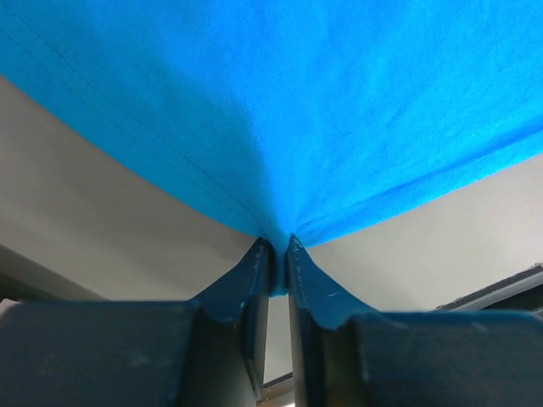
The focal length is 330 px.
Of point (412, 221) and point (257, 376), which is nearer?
point (257, 376)

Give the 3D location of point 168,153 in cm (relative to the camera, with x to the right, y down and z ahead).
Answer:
(-3.9, -1.9, 12.1)

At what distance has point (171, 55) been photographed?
0.330 feet

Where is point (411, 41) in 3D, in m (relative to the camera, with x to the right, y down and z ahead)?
(0.041, -0.050, 0.100)

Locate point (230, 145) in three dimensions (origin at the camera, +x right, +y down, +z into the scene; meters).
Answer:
(-0.016, -0.021, 0.119)

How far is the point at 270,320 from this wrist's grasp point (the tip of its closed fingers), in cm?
6.1

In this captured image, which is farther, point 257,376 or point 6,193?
point 6,193

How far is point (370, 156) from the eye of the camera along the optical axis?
123 millimetres

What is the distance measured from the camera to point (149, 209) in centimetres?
13.7

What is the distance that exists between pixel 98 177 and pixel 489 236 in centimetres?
17.2

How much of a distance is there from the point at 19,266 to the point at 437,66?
0.639 feet

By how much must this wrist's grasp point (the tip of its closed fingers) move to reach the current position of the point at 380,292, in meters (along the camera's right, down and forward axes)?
(0.055, 0.028, 0.027)

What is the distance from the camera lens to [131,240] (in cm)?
14.7

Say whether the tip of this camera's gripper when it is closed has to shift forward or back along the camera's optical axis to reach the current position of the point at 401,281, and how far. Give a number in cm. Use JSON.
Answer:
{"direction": "forward", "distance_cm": 2.2}

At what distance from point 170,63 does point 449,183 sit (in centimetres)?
11.2

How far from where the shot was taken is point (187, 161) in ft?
0.403

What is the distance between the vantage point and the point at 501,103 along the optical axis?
113 millimetres

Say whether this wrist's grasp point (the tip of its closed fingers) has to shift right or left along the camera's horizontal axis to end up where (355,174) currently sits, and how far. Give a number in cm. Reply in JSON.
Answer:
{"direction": "right", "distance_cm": 3.0}

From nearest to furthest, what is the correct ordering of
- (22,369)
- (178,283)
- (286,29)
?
(22,369)
(286,29)
(178,283)

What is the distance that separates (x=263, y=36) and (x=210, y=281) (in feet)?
0.379

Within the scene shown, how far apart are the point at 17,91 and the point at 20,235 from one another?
69 millimetres

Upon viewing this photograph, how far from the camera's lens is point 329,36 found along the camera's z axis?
0.099m

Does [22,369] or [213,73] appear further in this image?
[213,73]

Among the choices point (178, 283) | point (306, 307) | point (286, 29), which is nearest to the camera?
point (306, 307)

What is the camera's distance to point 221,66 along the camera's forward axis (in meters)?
0.103

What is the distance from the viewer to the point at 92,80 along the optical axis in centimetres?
10.5

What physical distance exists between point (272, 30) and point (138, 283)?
0.436 ft
